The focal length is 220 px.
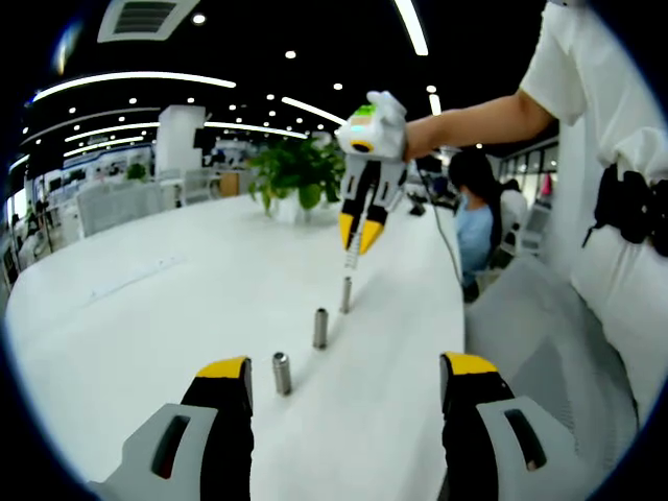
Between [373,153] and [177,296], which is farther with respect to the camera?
[177,296]

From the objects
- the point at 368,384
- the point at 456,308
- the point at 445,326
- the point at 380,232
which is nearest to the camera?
the point at 368,384

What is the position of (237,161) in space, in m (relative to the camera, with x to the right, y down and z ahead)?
(-2.836, -2.558, 5.164)

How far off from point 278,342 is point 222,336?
3.03 inches

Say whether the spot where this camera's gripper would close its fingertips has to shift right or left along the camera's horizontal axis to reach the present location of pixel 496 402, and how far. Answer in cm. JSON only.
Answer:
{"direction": "right", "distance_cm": 5.5}

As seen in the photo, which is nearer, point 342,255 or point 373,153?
point 373,153

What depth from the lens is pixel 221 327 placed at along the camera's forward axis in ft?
0.864

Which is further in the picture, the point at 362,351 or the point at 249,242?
the point at 249,242

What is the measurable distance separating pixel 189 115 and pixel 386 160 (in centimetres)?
588.4

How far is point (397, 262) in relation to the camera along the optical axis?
0.540m

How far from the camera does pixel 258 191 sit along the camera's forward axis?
757 mm

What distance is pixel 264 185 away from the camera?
2.364ft

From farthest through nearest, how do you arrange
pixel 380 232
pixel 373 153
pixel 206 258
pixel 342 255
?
pixel 342 255
pixel 206 258
pixel 380 232
pixel 373 153

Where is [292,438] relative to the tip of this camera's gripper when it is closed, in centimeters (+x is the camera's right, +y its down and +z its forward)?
(-4.8, 10.7, 2.9)

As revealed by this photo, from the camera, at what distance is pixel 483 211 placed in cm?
87.0

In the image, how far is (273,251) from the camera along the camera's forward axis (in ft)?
1.710

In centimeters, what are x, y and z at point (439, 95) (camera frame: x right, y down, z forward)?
(197.0, -320.3, 325.9)

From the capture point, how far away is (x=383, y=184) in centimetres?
27.2

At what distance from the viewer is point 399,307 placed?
36.2 centimetres

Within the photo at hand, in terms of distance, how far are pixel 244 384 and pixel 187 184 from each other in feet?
10.665

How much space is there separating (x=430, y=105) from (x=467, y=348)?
5288mm

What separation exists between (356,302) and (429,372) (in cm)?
17.1

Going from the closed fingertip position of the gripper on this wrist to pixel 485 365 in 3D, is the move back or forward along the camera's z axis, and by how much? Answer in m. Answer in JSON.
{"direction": "back", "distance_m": 0.035}

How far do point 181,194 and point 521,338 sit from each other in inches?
132.22

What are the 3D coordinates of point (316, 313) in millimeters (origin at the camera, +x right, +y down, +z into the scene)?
(-28, 66, 243)

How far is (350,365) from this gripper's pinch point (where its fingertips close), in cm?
14.4

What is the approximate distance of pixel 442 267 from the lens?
0.535 metres
